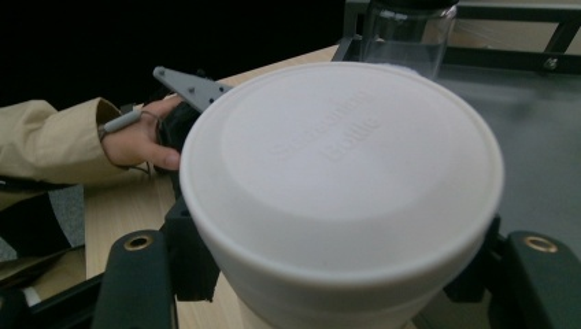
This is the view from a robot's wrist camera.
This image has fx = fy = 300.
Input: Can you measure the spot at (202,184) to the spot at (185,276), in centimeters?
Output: I'd say 3.3 centimeters.
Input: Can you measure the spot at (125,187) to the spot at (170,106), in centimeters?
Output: I'd say 11.6 centimeters.
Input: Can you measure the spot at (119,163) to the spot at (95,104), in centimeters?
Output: I'd say 5.8 centimeters.
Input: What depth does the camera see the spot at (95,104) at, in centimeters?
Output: Its depth is about 26.8 centimeters.
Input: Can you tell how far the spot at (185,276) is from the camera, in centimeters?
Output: 8.4 centimeters or so.
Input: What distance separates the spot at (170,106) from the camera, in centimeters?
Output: That's 26.9 centimeters.
